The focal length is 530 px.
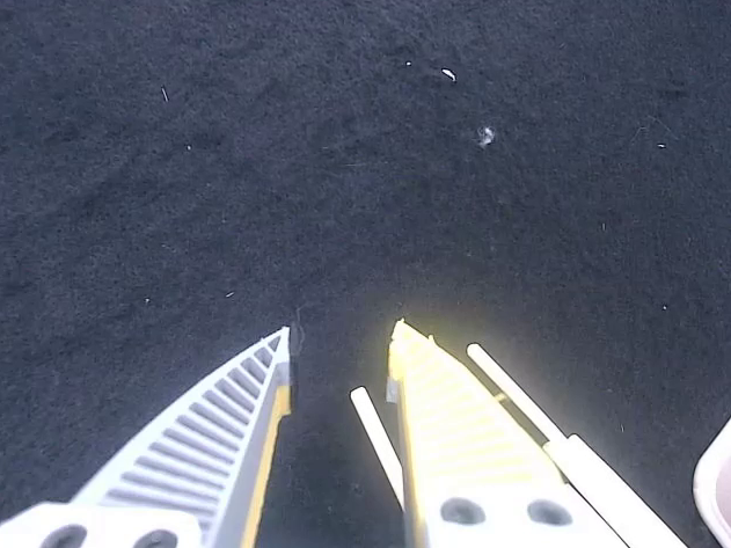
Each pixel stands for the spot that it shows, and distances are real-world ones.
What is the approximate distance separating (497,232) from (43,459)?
0.180 metres

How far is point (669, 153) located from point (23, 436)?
0.295m

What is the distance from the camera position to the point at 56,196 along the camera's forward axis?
17.3 cm

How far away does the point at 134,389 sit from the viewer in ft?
0.541

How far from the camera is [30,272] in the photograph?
0.165 meters

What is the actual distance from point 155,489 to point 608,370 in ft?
0.627

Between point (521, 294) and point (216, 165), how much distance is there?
0.131m

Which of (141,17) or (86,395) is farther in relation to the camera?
(141,17)

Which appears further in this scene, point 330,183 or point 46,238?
point 330,183

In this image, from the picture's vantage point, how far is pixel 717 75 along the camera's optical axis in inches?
11.56

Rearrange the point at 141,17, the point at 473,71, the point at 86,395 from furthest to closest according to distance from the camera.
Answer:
the point at 473,71
the point at 141,17
the point at 86,395

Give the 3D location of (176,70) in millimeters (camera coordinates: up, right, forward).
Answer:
(77, -71, 198)

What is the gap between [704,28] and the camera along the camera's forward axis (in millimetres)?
302

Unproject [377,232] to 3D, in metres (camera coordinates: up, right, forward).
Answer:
(0.016, 0.005, 0.206)

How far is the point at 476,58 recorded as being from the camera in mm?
244

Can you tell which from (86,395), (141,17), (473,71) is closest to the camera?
(86,395)

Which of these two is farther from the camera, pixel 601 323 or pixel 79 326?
pixel 601 323

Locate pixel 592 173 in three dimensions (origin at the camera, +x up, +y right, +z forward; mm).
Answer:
(47, 105, 247)

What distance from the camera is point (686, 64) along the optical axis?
0.946ft

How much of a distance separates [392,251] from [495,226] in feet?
0.161

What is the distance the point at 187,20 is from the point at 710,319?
260 millimetres

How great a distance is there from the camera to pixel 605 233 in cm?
24.0

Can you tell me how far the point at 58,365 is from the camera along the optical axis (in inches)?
6.32
